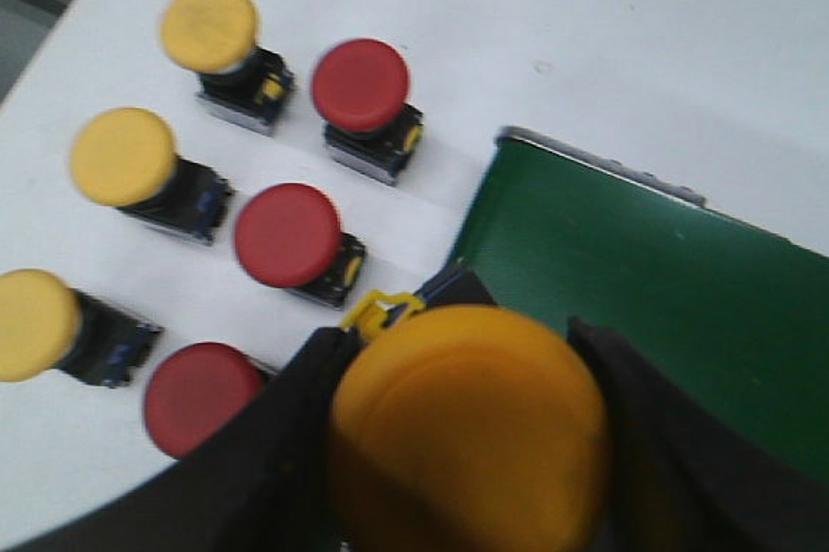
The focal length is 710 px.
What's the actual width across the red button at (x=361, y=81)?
1.4 in
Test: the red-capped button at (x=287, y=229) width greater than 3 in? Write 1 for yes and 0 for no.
0
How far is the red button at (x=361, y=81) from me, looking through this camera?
10.6 in
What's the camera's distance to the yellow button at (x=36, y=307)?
9.7 in
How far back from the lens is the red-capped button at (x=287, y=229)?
10.0 in
